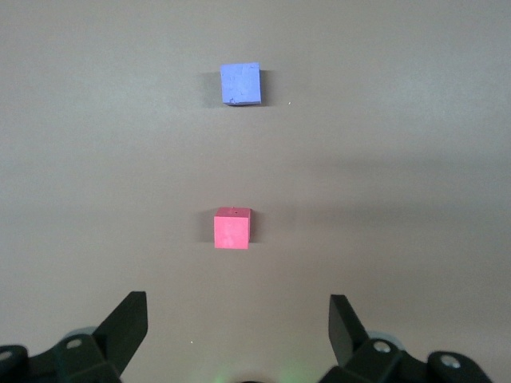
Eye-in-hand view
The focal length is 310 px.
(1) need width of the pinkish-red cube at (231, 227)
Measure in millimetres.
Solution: 65
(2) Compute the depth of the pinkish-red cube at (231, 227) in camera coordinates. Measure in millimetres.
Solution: 544
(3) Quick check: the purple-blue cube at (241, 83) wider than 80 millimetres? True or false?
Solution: false
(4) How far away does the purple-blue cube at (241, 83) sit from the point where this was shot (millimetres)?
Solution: 489
